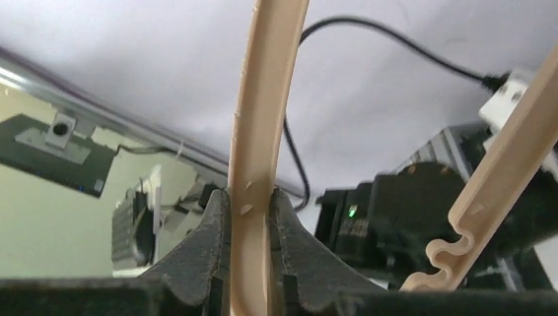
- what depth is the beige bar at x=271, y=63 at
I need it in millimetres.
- The beige bar at x=271, y=63 sits about 124 millimetres away.
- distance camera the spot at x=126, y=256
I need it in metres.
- Estimated at 0.85 metres.
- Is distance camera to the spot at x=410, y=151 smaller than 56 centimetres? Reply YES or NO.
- NO.
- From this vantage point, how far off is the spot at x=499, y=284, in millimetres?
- About 537 millimetres from the camera.
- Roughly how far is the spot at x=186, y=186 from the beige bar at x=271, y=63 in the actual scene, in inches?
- It's about 29 inches.
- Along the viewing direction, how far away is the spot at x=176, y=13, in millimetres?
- That's 612 millimetres.
